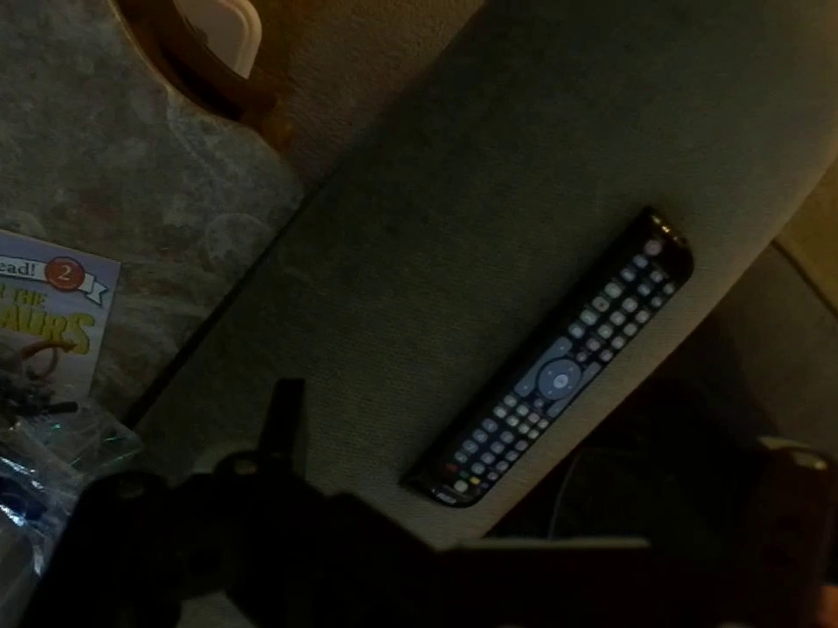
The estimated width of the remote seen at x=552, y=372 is 4.5 centimeters.
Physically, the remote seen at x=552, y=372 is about 20.2 centimeters in length.
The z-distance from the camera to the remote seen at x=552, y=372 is 35.9 centimeters.
